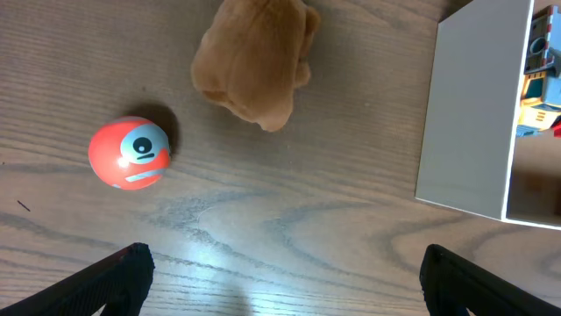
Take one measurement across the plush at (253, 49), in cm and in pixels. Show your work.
True size ≈ 9.2 cm
Edge pixels: (210, 26), (309, 79)
Size in the image = √((309 - 210)² + (79 - 26)²) = 112 px
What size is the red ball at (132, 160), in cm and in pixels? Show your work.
True size ≈ 5.6 cm
Edge pixels: (116, 121), (144, 187)
Size in the image = √((144 - 116)² + (187 - 121)²) = 72 px
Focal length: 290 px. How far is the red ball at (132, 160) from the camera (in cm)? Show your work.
Distance = focal length · true size / size in the image = 290 · 5.6 / 72 = 22.6 cm
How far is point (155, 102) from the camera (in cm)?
26.2
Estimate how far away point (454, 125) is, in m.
0.252
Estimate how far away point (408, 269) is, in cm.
30.0
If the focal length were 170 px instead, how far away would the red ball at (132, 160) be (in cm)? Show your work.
Distance = focal length · true size / size in the image = 170 · 5.6 / 72 = 13.2 cm
